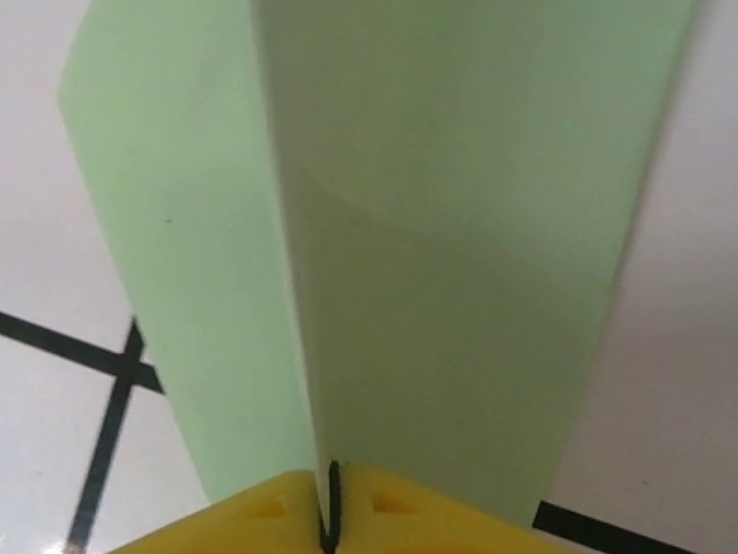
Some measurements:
Q1. how far away is the spot at pixel (470, 2) from the camera in this shot
A1. 0.112 meters

Q2. How far away does the spot at pixel (207, 348) sit from the point where this was shot?
A2. 0.117 meters

Q3. Tell me how far into the scene the spot at pixel (361, 59) sits, measured from the camera.
A3. 0.116 meters

Q4. 0.07 meters — is the spot at pixel (289, 407) closer than that to the camera? (yes/no)
A4. no

